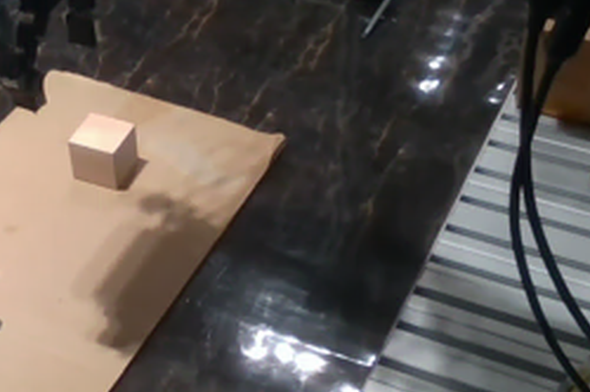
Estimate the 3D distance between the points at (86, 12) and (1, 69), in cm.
11.7
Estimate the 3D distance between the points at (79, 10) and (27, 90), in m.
0.091
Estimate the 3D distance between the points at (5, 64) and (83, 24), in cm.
12.1
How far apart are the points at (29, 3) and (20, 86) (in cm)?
6.0
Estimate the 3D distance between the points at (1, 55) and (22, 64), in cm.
2.6
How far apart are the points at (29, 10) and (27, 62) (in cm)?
3.6
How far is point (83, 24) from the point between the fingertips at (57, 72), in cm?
4.5
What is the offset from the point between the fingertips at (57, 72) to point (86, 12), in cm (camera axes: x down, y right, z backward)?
-4.6, 2.2, -0.2
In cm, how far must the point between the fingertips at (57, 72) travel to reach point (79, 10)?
5.1
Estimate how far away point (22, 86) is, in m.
0.782
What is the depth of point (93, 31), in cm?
84.6
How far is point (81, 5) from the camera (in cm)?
83.2
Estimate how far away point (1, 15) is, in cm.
72.2
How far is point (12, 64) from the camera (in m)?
0.752
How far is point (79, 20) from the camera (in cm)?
84.4
